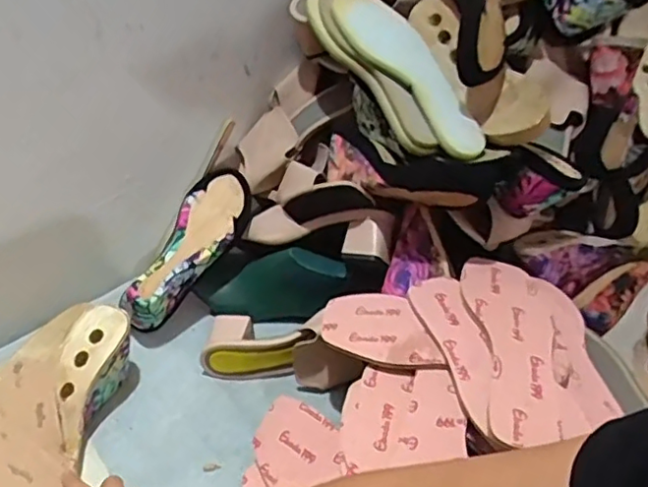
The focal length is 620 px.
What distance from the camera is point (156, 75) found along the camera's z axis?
0.719 meters

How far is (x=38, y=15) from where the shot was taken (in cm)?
60.0

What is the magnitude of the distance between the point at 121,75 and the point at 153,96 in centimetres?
5.0

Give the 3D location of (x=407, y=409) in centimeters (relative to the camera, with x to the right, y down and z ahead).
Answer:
(7.7, 15.2, 56.4)

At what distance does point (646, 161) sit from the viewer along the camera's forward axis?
90.9 cm

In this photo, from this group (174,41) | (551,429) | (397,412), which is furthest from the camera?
(174,41)

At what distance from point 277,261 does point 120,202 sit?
21.4 cm

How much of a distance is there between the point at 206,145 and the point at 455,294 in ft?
1.285

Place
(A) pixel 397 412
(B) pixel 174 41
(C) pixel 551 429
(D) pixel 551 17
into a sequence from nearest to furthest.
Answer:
(C) pixel 551 429, (A) pixel 397 412, (B) pixel 174 41, (D) pixel 551 17

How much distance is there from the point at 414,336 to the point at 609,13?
466 millimetres

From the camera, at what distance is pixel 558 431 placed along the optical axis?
0.505 meters

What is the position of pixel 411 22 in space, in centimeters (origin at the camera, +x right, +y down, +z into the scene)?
(10.8, -27.2, 76.5)

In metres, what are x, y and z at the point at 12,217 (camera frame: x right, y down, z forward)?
(-0.352, -0.029, 0.691)

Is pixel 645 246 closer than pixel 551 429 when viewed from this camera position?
No

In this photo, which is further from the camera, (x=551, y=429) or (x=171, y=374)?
(x=171, y=374)

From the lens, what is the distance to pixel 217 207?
753mm

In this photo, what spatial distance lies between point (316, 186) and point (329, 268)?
10.8 cm

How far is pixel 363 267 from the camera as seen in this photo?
0.730 m

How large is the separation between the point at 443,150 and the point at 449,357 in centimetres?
22.6

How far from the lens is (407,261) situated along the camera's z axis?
2.314 feet

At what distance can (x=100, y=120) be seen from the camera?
70.6 centimetres

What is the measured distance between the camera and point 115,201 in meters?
0.771

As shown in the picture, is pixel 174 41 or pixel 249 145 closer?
pixel 174 41
